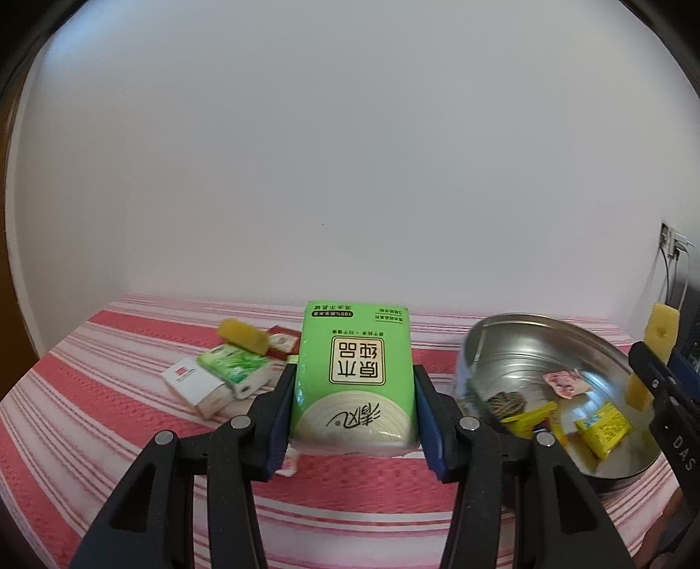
Where in the image can you see a green tissue pack? (x=355, y=377)
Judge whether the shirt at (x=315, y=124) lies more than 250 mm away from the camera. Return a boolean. no shirt in view
From where this photo was taken, how far away is the spot at pixel (x=293, y=322)? 409 mm
